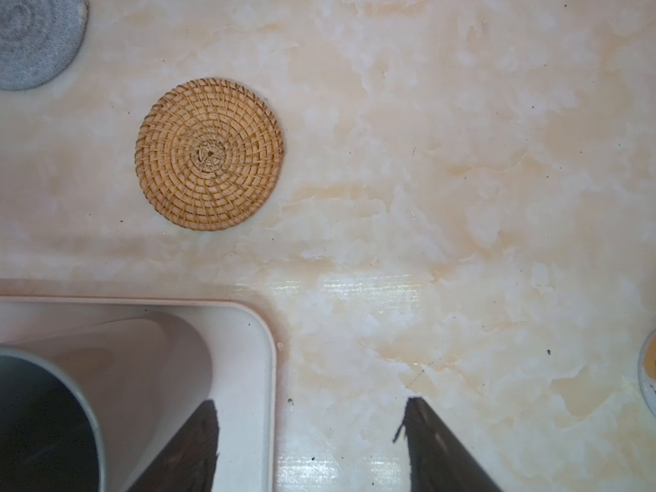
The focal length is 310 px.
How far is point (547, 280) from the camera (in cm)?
22.5
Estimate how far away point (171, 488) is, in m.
0.064
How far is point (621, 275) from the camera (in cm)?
22.6
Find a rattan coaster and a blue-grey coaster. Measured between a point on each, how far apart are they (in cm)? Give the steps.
Rattan coaster: at (209, 144), depth ≈ 23.1 cm
Blue-grey coaster: at (16, 15), depth ≈ 24.0 cm
Gap across the image ≈ 17.9 cm
Depth gap = 24.0 - 23.1 = 0.9 cm
Straight-line distance = √(gap across the image² + depth gap²) = √(17.9² + 0.9²) = 17.9 cm
